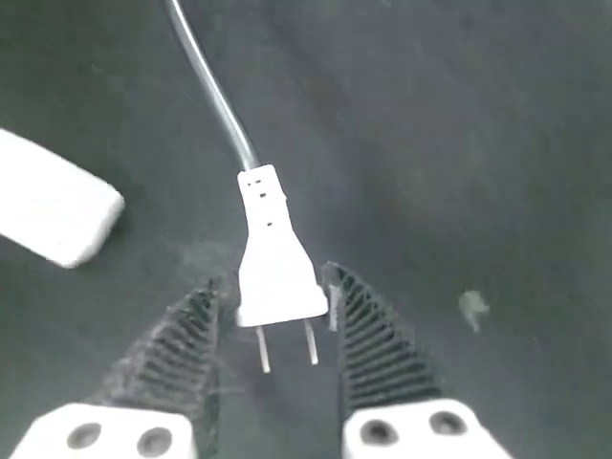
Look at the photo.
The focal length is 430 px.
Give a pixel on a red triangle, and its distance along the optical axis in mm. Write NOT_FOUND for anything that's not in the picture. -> NOT_FOUND
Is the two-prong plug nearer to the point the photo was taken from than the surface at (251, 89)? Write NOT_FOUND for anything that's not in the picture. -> yes
